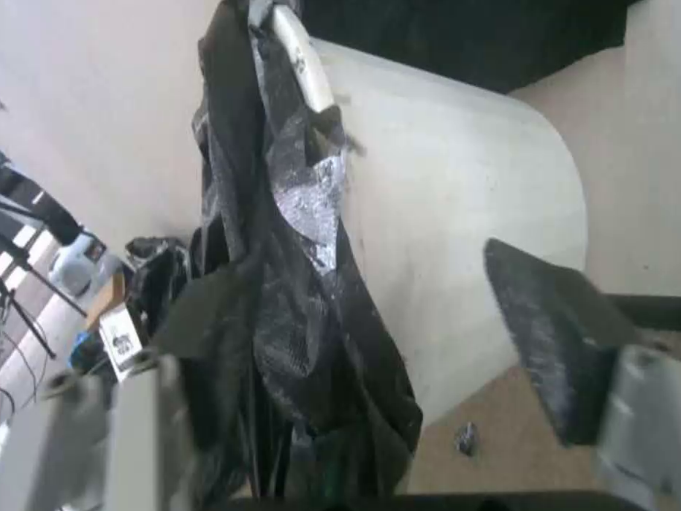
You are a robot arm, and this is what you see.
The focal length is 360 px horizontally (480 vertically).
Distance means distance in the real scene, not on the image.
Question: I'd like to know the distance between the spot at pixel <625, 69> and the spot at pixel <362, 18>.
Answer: Estimated: 27.1 cm.

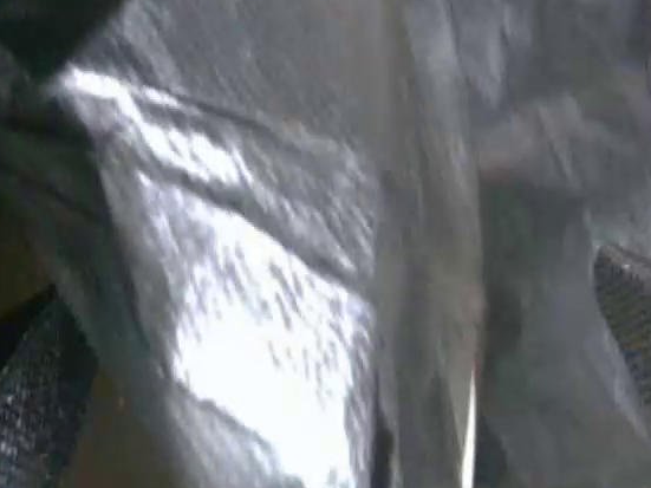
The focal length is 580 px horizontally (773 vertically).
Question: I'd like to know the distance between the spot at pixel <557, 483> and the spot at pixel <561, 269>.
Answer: Estimated: 10.6 cm.

